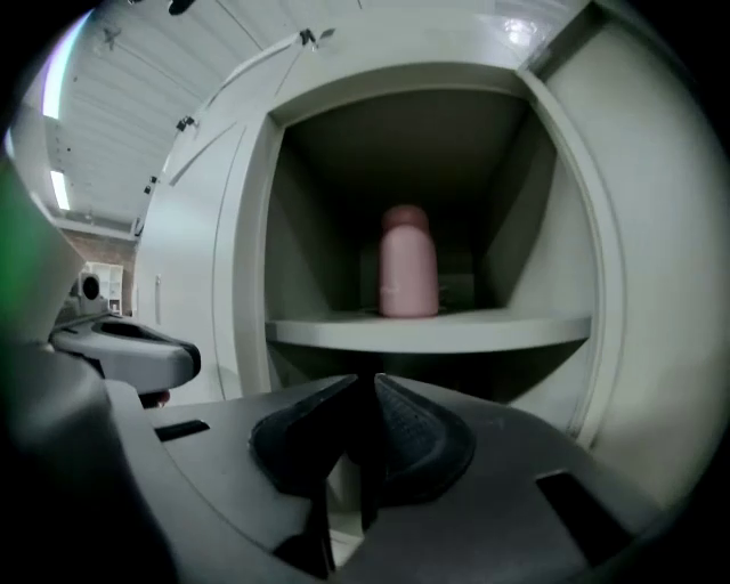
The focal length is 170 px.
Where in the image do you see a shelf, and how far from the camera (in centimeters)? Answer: (435, 331), 12.4 cm
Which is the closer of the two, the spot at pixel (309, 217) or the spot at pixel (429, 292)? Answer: The spot at pixel (429, 292).
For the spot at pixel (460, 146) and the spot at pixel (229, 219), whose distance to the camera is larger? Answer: The spot at pixel (460, 146).
